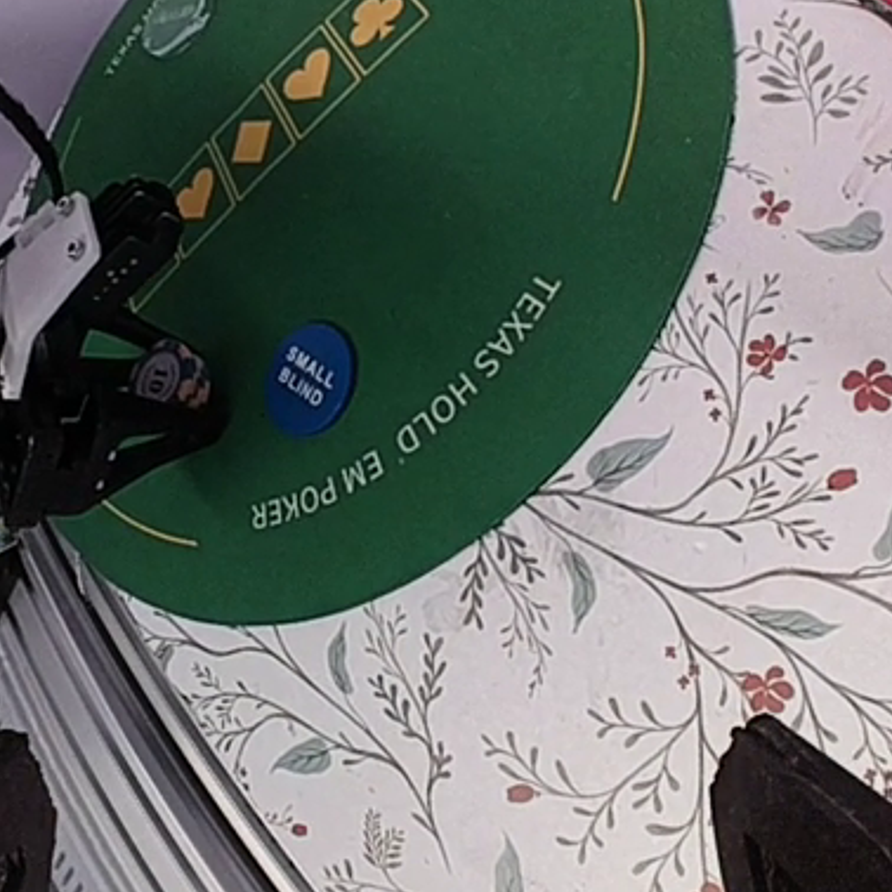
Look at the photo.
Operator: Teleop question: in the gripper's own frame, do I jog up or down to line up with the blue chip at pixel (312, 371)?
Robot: down
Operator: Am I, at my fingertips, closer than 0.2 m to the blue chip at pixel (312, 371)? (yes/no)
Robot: no
